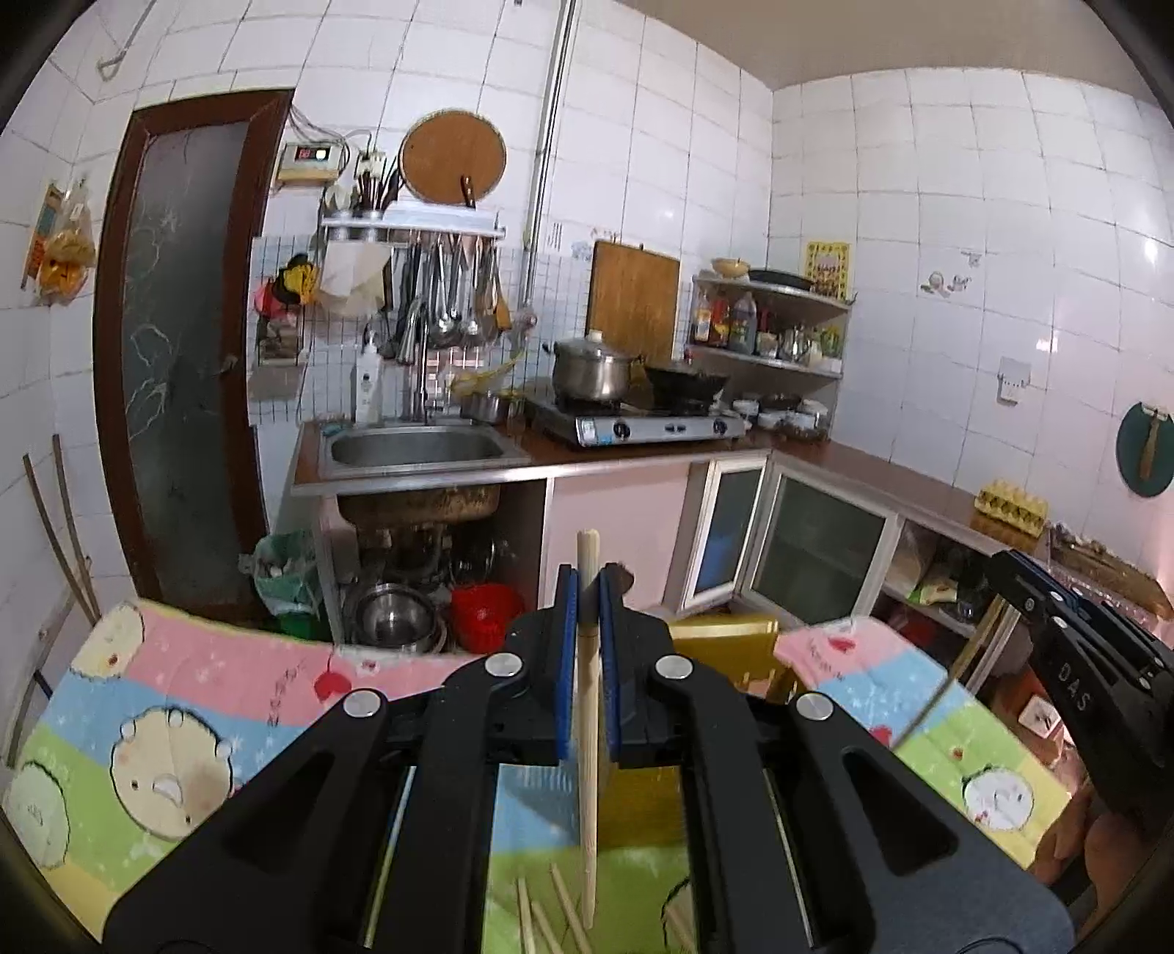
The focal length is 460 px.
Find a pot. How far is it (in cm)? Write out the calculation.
Location: (588, 369)
Edges: (554, 360), (630, 371)
Size in pixels = √((630 - 554)² + (371 - 360)²) = 77 px
True size ≈ 23.0 cm
Depth = focal length × true size / size in pixels = 460 × 23.0 / 77 = 137.4 cm
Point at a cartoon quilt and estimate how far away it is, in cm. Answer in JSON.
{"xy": [902, 671], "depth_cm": 41.1}
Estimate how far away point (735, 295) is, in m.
1.868
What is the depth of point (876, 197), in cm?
149.1
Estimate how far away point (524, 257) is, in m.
1.463
